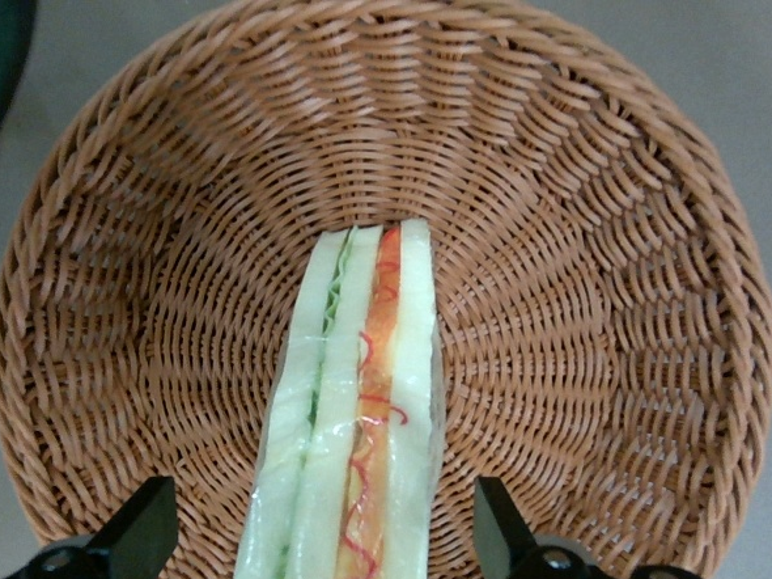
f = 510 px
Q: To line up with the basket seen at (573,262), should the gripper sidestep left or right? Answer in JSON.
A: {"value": "right"}
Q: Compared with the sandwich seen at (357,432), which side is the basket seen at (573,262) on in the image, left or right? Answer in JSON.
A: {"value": "right"}
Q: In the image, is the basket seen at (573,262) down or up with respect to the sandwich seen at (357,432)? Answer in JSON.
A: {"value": "up"}
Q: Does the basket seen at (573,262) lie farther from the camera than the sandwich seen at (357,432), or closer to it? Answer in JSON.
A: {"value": "farther"}
